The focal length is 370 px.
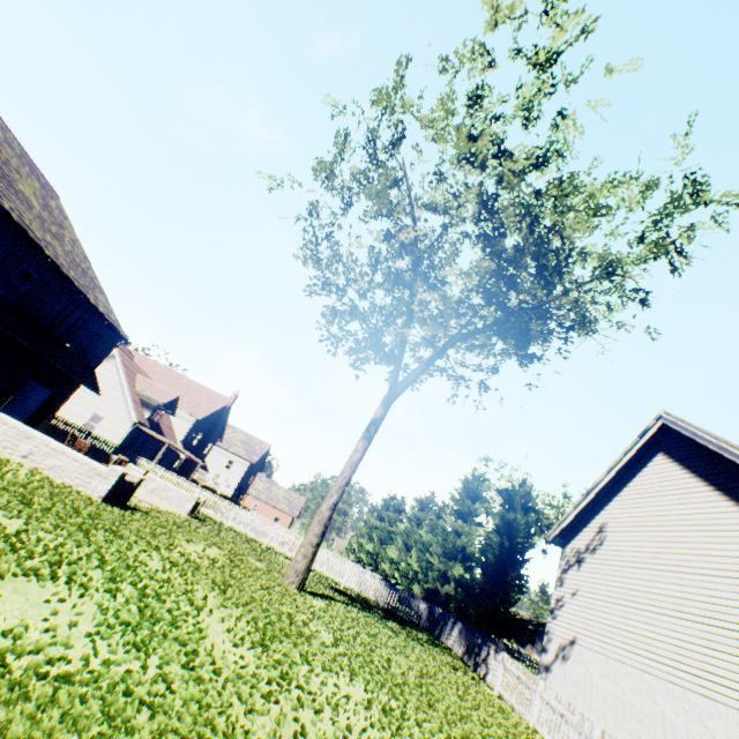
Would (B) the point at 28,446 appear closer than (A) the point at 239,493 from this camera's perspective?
Yes

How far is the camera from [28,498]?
26.0 ft

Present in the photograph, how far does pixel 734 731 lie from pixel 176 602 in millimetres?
11623

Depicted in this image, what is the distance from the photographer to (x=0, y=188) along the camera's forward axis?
561 inches

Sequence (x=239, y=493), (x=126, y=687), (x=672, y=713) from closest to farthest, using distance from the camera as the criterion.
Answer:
(x=126, y=687) → (x=672, y=713) → (x=239, y=493)

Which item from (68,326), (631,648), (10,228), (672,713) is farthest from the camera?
(68,326)

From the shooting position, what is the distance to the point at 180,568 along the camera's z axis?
26.8 ft

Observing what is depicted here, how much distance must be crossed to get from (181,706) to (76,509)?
6574 mm

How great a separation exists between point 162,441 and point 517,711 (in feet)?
110

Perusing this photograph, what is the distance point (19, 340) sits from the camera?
15648mm

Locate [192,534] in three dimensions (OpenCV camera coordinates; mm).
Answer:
(-6405, 5946, 13352)

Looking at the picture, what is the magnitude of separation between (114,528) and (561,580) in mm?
15529

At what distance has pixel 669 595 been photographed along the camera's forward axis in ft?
33.9

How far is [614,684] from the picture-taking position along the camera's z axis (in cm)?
1064

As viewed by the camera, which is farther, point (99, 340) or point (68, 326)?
point (99, 340)

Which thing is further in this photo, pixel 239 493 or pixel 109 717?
pixel 239 493

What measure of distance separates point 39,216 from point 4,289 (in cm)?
392

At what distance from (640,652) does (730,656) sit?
8.23 feet

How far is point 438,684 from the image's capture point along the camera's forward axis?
9.52 metres

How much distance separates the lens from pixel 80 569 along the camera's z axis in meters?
5.73

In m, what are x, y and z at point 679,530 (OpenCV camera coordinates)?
(9.17, 4.76, 10.93)

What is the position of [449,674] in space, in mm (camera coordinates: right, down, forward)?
(2572, 9790, 11844)

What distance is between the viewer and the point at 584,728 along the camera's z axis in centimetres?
902
